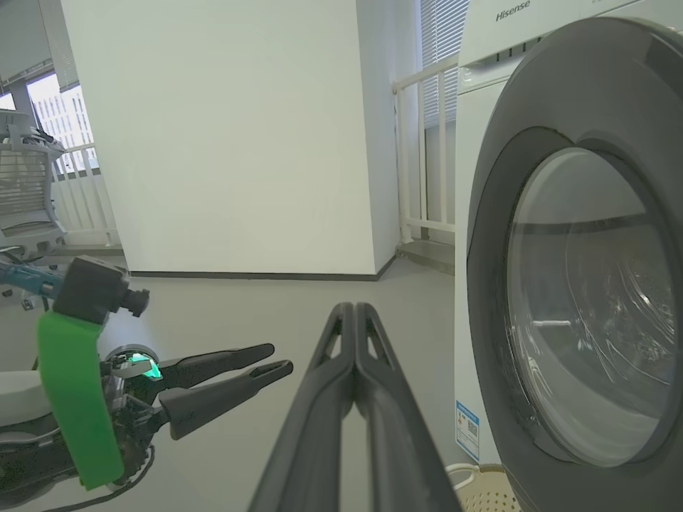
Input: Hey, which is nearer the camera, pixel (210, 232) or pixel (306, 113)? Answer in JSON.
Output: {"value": "pixel (306, 113)"}
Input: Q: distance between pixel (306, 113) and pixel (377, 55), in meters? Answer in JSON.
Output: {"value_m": 0.45}
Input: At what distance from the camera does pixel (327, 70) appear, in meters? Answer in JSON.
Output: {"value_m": 1.60}
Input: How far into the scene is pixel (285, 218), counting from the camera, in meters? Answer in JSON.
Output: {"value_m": 1.83}
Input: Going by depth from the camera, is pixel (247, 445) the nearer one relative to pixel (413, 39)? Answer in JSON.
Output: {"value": true}
